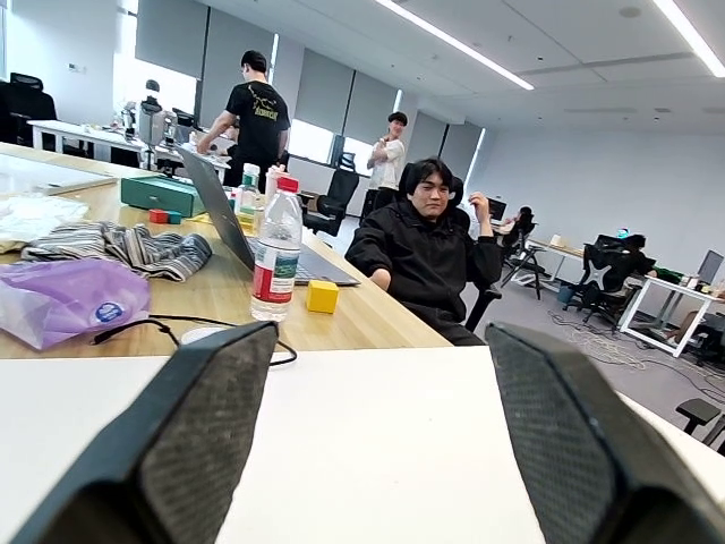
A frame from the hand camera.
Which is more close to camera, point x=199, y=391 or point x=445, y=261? point x=199, y=391
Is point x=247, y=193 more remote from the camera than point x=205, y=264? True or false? true
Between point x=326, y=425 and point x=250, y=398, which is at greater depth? point x=326, y=425
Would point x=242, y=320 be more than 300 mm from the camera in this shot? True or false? true
